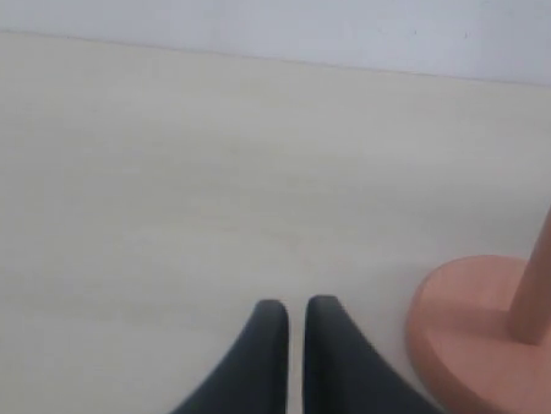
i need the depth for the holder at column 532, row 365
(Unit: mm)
310 millimetres, roughly.

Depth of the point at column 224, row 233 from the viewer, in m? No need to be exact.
Approximately 0.42 metres.

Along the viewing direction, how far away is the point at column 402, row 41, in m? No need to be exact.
It's roughly 0.65 metres from the lens.

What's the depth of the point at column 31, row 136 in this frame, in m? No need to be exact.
Approximately 0.51 metres.

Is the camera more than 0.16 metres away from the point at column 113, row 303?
yes

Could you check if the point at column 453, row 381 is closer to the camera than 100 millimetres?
no

